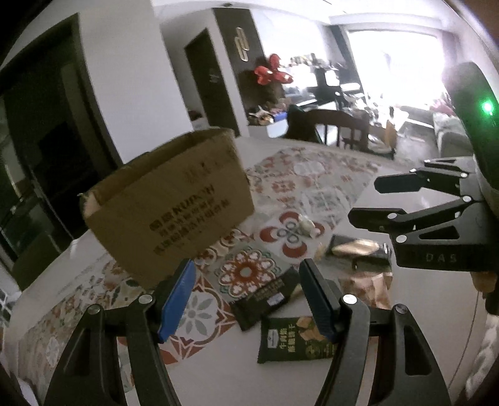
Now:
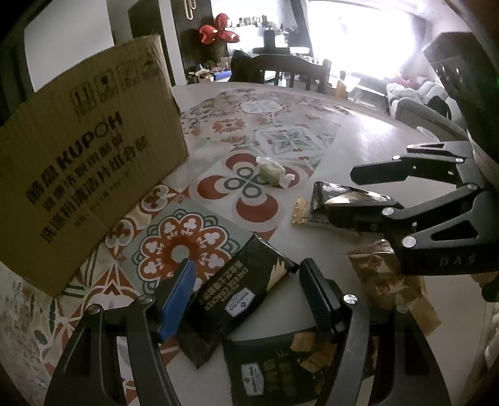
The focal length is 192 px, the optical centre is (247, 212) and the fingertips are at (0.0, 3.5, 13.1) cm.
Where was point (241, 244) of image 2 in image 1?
[281, 269]
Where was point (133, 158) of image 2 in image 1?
[219, 211]
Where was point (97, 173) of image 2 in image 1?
[196, 219]
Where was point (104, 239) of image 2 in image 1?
[193, 258]
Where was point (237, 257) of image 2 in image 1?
[279, 277]
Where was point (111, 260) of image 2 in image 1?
[199, 272]
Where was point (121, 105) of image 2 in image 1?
[213, 180]
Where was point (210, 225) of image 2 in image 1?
[266, 257]
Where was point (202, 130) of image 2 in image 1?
[264, 188]
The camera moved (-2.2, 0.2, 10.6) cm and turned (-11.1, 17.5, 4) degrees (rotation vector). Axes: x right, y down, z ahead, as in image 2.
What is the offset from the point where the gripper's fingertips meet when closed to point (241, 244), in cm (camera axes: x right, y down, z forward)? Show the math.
Match in image 1: (281, 269)
Lens distortion: too large to triangulate
Estimated depth ≈ 14.0 cm
Right of the camera = (x − centre x) × depth ÷ focal length = (241 − 247) × 14.0 ÷ 192 = -0.4 cm
Down from the camera = (y − centre y) × depth ÷ focal length = (244 − 212) × 14.0 ÷ 192 = 2.3 cm
Offset = (right, down, depth) − fingertips = (-0.4, 2.3, 14.0) − (0.0, 3.5, 13.1) = (-0.4, -1.2, 0.9) cm
Between the fingers? maybe
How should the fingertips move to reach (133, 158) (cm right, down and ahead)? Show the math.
Match in image 1: (219, 211)
Lens distortion: too large to triangulate
Estimated depth ≈ 14.9 cm
Right of the camera ≈ -10.5 cm
Down from the camera ≈ -5.0 cm
Offset = (right, down, depth) − fingertips = (-10.5, -5.0, 14.9) − (0.0, 3.5, 13.1) = (-10.5, -8.5, 1.8) cm
Between the fingers? no
